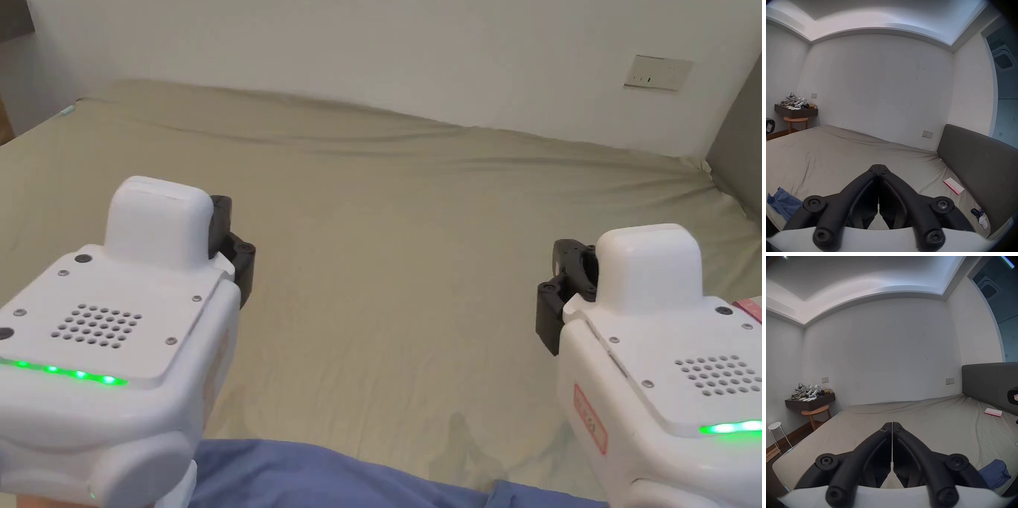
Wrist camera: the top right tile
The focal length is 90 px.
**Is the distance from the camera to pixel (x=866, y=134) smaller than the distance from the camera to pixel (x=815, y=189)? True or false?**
false

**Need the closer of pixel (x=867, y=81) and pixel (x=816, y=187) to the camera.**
pixel (x=816, y=187)

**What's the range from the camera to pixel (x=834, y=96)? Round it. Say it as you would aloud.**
one hundred thirty-five centimetres

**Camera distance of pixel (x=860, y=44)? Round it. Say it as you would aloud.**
one hundred nineteen centimetres

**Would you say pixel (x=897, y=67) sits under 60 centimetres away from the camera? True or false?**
false

